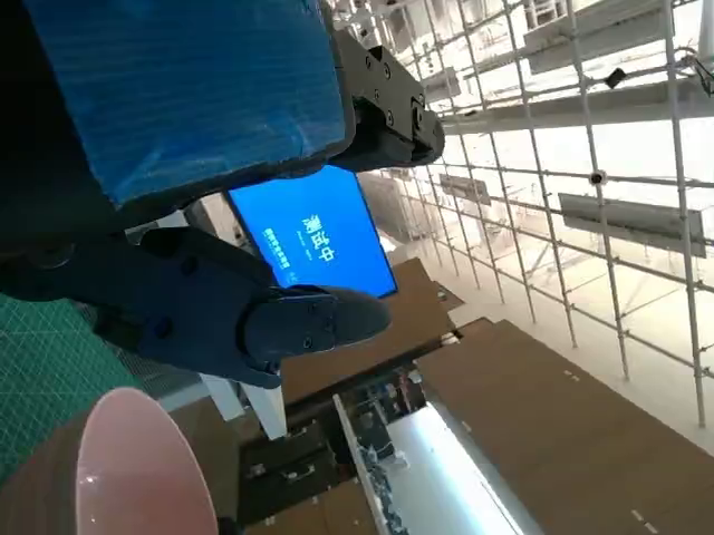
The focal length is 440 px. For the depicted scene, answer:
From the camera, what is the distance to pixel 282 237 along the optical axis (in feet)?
4.07

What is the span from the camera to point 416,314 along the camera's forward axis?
411.7 centimetres

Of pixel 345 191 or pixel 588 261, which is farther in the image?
pixel 588 261

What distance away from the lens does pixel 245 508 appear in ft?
9.52

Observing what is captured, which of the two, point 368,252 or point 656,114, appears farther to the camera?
point 656,114

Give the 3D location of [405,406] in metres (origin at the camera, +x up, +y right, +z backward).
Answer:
(-1.187, 0.436, -3.816)

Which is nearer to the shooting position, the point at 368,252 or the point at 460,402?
the point at 368,252

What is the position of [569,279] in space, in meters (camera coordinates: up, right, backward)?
(-0.083, 2.011, -4.094)

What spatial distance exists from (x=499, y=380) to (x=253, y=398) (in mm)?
2593

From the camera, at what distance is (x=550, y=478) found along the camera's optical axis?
2533 mm

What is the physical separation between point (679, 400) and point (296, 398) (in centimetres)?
285.8

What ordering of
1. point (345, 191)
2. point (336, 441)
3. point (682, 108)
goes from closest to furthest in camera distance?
1. point (345, 191)
2. point (682, 108)
3. point (336, 441)

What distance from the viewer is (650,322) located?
3340 mm

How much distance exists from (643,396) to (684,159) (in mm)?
1658

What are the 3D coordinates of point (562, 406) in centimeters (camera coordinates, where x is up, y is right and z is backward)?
(-93.2, 141.9, -297.6)

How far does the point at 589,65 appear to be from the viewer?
9.748ft

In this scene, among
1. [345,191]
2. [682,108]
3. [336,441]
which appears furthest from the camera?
[336,441]

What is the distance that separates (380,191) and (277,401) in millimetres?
4990

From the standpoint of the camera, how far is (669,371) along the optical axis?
126.57 inches

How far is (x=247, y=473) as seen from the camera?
3.19 metres

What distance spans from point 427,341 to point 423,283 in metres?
0.57

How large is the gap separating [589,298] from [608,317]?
241mm

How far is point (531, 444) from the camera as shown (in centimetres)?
276.9
